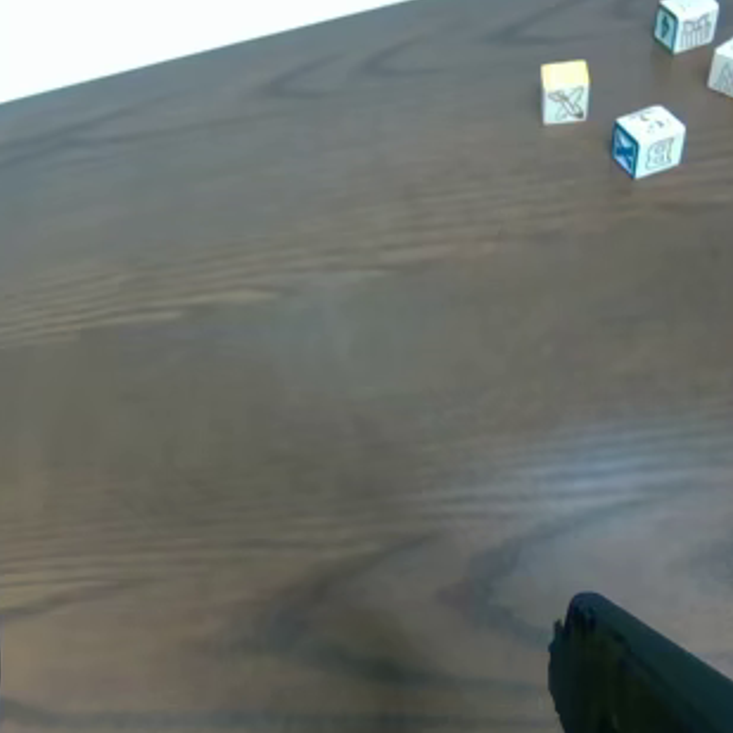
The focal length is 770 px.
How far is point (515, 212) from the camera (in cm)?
49.6
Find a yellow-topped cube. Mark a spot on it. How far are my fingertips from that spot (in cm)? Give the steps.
Where the fingertips would meet: at (268, 631), depth ≈ 9.5 cm
Yellow-topped cube: at (563, 77), depth ≈ 52.5 cm
Ahead = object depth - fingertip depth = 52.5 - 9.5 = 43.0 cm
Right of the fingertips ≈ 19.7 cm
Down from the fingertips ≈ -22.6 cm
Straight-line distance = √(ahead² + right² + down²) = √(43.0² + 19.7² + (-22.6)²) = 52.4 cm
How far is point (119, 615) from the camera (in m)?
0.38
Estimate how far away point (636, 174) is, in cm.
48.5
